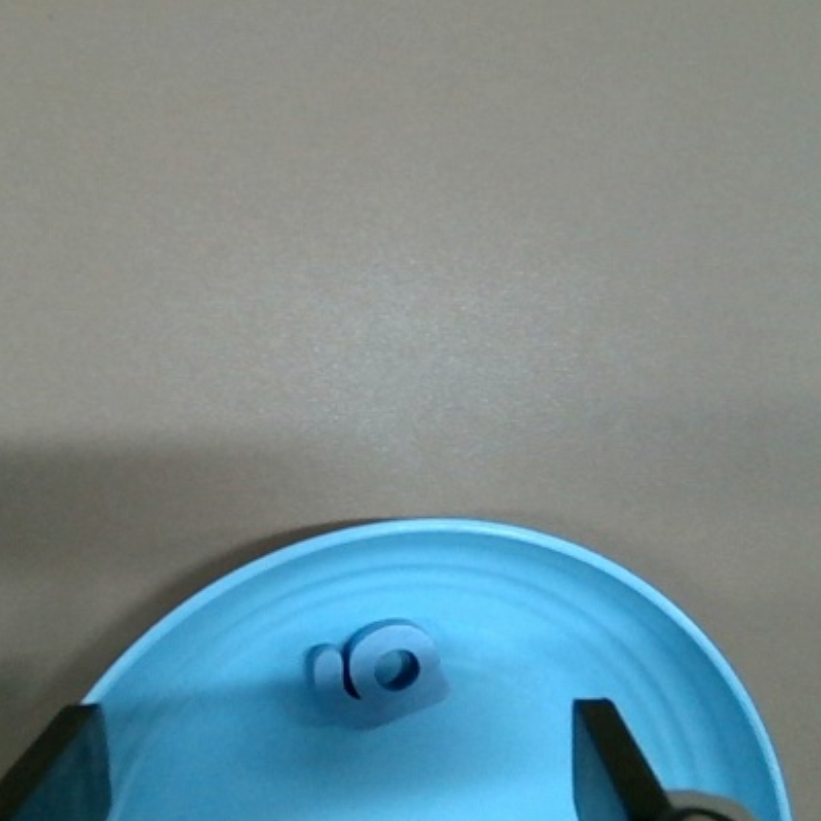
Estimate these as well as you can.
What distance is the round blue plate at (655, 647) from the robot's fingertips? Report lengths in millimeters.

90 millimeters

